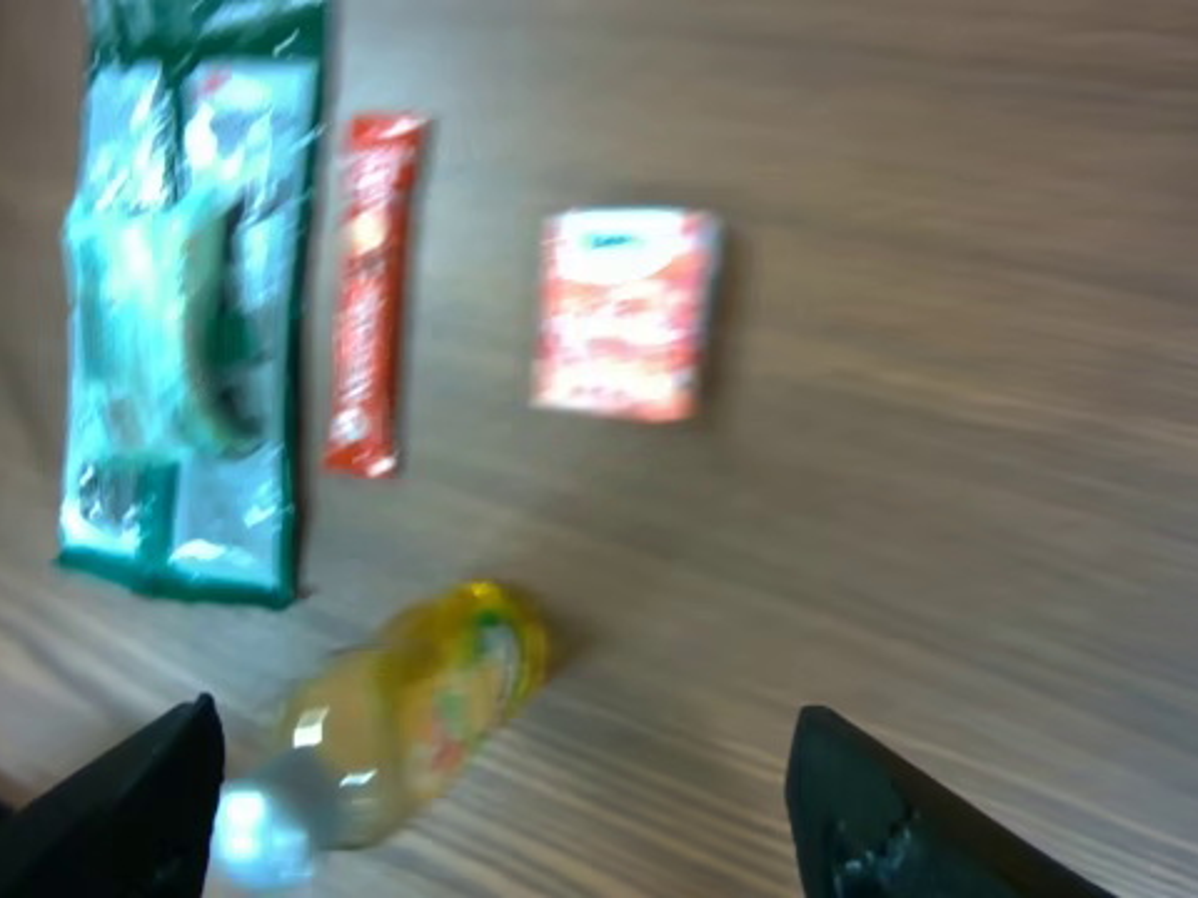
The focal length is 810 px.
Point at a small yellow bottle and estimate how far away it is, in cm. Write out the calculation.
Position in the image: (393, 714)
Edge pixels: (322, 675), (427, 801)
Size in pixels = sqrt((427 - 322)^2 + (801 - 675)^2) = 164 px
Physical size: about 5.0 cm
Distance from the camera = focal length * physical size / size in pixels = 810 * 5.0 / 164 = 24.7 cm
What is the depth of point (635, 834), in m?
0.34
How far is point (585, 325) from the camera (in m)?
0.30
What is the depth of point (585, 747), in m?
0.34
